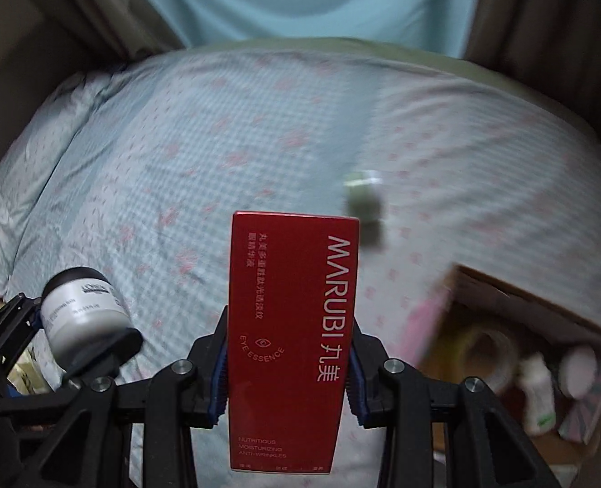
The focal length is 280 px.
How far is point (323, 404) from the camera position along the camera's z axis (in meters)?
0.09

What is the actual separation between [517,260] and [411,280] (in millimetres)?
169

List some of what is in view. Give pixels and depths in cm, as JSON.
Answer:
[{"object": "red box", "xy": [293, 342], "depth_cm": 8.5}]

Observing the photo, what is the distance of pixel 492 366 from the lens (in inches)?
10.36

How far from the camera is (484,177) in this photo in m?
0.36

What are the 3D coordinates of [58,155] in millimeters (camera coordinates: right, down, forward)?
(-835, -305, 646)

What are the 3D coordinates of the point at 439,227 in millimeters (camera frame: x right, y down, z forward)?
(195, -22, 351)

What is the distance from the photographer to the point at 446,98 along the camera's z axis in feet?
1.36

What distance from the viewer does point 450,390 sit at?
7.0 cm

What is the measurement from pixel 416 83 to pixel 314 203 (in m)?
0.33

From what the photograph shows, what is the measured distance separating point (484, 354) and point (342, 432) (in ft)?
0.67

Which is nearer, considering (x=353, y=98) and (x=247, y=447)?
(x=247, y=447)

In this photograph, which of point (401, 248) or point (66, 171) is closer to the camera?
point (401, 248)

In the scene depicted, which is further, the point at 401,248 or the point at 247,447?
the point at 401,248

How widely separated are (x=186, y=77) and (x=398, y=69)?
533mm

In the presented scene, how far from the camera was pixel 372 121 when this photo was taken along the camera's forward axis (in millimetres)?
433

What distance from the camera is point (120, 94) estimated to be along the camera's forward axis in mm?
673

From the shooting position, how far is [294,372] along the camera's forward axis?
85 mm
